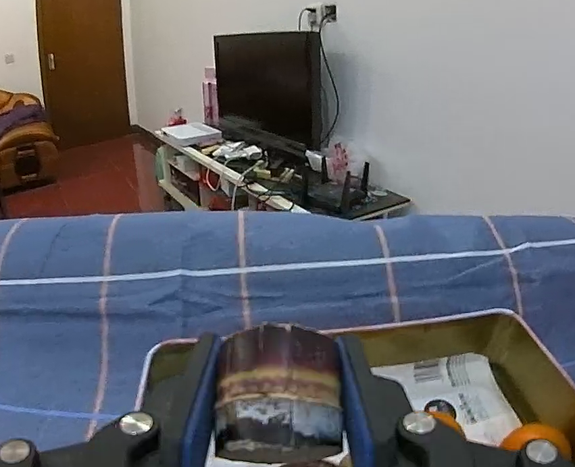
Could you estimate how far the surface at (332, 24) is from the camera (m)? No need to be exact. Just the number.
1.45

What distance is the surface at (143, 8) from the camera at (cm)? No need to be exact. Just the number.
326

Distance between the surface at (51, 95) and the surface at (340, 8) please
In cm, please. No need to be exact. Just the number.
333

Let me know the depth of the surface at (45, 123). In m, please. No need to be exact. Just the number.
2.93

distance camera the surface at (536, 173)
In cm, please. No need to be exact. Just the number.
96

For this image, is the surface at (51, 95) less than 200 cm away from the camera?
no

